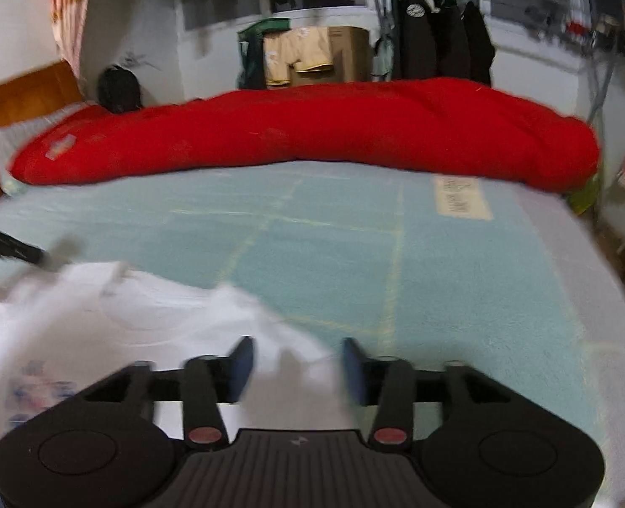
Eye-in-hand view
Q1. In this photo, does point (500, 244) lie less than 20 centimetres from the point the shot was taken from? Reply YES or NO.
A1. NO

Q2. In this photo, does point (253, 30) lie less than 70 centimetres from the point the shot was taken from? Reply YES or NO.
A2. NO

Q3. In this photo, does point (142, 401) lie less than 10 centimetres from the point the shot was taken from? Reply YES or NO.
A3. YES

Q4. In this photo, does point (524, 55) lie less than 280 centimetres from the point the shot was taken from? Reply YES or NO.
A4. YES

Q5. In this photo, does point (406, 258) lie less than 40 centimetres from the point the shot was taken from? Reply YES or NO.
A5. YES

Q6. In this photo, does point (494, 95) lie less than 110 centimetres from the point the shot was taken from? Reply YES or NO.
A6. YES

